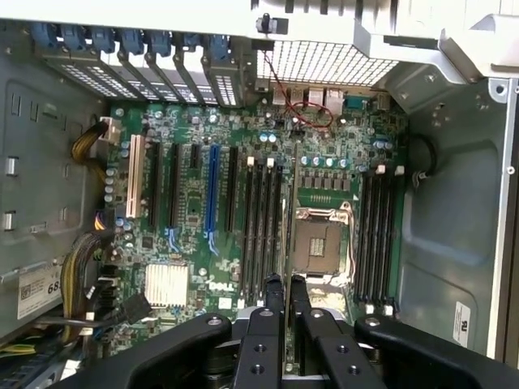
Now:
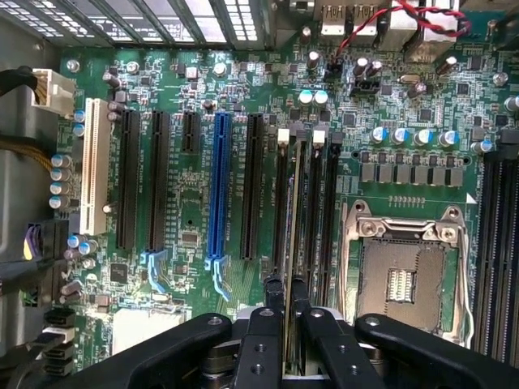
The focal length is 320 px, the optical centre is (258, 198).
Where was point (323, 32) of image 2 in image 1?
[273, 102]
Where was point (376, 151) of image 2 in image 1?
[303, 170]
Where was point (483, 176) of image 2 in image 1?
[362, 184]
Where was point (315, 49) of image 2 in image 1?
[269, 109]
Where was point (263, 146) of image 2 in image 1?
[239, 165]
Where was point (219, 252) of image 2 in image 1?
[212, 228]
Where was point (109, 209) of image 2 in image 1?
[144, 202]
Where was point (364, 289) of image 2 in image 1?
[296, 249]
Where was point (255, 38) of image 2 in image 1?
[234, 103]
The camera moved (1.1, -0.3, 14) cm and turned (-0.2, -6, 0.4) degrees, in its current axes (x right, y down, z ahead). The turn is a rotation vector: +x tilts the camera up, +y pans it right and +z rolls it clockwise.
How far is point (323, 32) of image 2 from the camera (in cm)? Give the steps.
Same point in image 1: (273, 102)
Lens distortion: small
Without the rotation = (273, 102) rotated by (0.2, 6, -0.4) degrees = (306, 100)
Shift in y = 100 − 32 = 68 px
Pixels from centre = 100 − 198 = -98 px
Depth = (focal length × move down − pixels from centre × move ahead) / shift = (320 × (-0.3) − (-98) × 14) / 68 = (-96 − (-1372)) / 68 = 1276 / 68 = 18.8 cm
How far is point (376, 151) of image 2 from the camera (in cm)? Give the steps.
Same point in image 1: (303, 170)
Lens distortion: small
Without the rotation = (303, 170) rotated by (0.2, 6, -0.4) degrees = (338, 168)
Shift in x = 338 − 376 = -38 px
Pixels from centre = 338 − 258 = 80 px
Depth = (focal length × move right − pixels from centre × move ahead) / shift = (320 × 1.1 − 80 × 14) / (-38) = (352 − 1120) / (-38) = -768 / (-38) = 20.2 cm
